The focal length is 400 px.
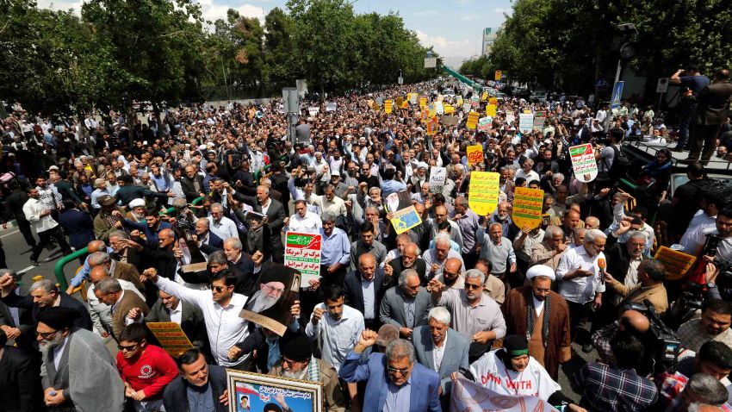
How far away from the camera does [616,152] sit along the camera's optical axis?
8977mm

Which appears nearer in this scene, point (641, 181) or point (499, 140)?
point (641, 181)

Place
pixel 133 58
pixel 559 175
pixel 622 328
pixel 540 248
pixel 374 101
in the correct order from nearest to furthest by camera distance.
1. pixel 622 328
2. pixel 540 248
3. pixel 559 175
4. pixel 133 58
5. pixel 374 101

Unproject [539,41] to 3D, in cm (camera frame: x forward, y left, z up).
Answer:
(4088, -1778, 1681)

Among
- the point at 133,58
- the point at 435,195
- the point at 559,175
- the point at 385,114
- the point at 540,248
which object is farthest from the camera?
the point at 385,114

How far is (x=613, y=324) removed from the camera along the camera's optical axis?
3648mm

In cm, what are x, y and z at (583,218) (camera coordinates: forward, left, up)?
(808, -440, -25)

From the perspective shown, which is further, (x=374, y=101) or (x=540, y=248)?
(x=374, y=101)

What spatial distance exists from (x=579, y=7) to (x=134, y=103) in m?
35.4

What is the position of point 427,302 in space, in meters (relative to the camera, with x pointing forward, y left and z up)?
(4.27, -0.66, -1.03)

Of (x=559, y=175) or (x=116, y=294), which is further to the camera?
(x=559, y=175)

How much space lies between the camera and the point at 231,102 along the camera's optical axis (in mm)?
53000

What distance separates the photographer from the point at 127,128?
2266 centimetres

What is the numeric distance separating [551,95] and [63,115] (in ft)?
148

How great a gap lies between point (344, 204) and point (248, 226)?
176 cm

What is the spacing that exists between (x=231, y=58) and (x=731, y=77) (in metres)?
55.2

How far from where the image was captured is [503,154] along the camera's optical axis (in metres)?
11.3

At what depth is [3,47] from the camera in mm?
13461

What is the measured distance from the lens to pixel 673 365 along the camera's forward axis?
3314 mm

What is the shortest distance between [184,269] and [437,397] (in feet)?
10.1

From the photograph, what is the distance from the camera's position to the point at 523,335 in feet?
13.3

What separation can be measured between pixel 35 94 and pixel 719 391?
61.7ft

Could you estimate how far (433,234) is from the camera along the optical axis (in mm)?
6008
